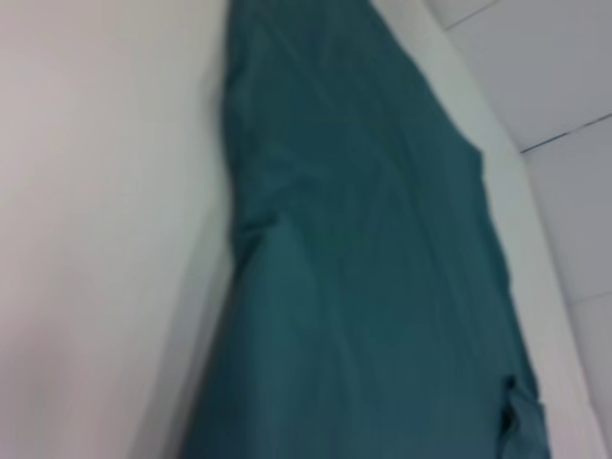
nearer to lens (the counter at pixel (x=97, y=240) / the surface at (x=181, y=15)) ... counter at pixel (x=97, y=240)
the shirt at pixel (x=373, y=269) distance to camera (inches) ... 17.5
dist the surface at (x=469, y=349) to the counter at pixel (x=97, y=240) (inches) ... 16.3
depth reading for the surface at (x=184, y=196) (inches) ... 11.4
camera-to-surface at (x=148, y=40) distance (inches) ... 12.4
